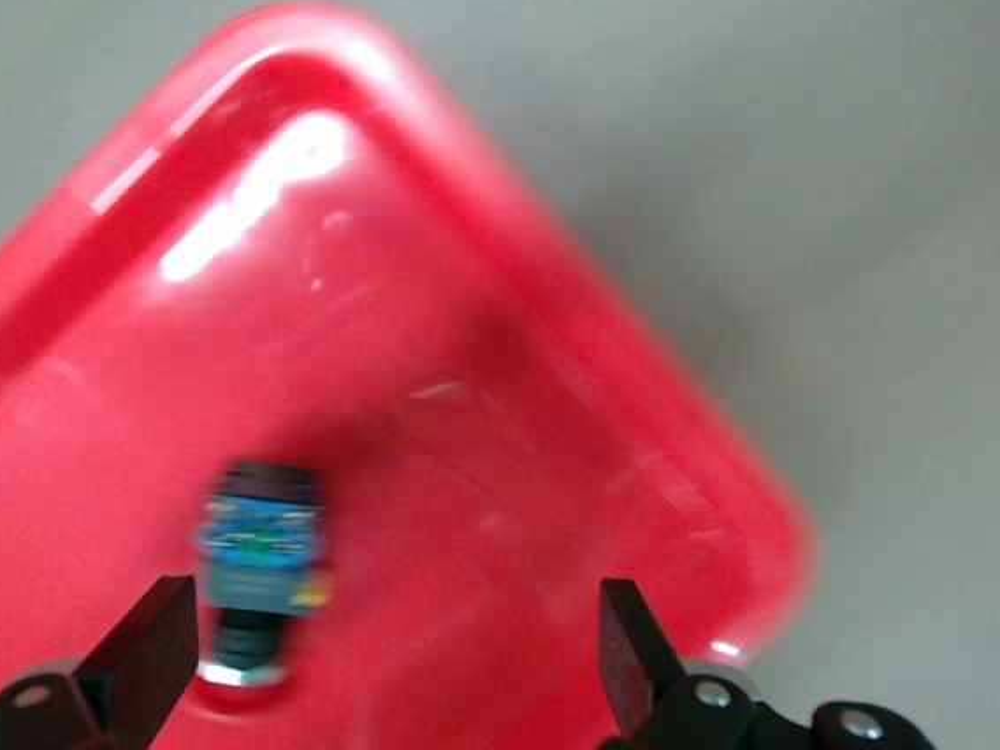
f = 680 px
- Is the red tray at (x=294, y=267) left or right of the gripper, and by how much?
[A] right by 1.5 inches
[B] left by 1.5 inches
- B
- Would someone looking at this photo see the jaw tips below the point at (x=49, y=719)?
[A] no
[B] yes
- A
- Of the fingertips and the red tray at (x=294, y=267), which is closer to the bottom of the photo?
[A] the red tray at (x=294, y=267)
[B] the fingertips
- B
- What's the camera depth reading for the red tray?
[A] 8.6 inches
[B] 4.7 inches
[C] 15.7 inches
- A
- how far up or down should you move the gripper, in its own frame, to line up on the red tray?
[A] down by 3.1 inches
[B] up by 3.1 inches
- B
